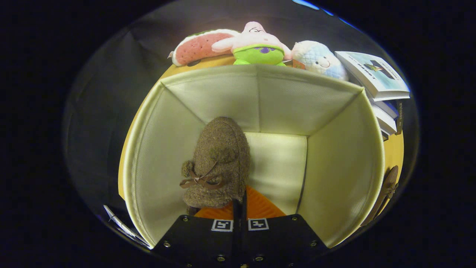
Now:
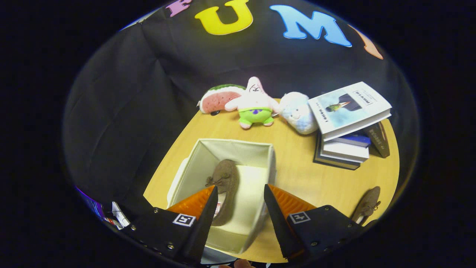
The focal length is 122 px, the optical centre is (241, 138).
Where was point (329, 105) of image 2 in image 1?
[366, 64]
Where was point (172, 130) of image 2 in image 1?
[141, 99]
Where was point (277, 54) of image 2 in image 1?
[283, 8]
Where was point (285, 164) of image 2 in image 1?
hidden
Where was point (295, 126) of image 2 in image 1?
[321, 77]
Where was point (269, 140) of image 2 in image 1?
hidden
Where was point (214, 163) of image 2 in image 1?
[202, 134]
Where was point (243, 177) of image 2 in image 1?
[258, 155]
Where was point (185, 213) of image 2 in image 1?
on the gripper
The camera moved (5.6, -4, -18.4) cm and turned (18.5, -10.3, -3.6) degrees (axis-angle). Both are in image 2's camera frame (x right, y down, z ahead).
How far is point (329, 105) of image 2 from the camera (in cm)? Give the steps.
Match in image 1: (366, 64)
Lens distortion: too large to triangulate
Depth by eye ≈ 27.6 cm
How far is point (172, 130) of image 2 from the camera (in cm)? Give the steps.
Match in image 1: (141, 99)
Lens distortion: too large to triangulate
Depth by eye ≈ 93.7 cm
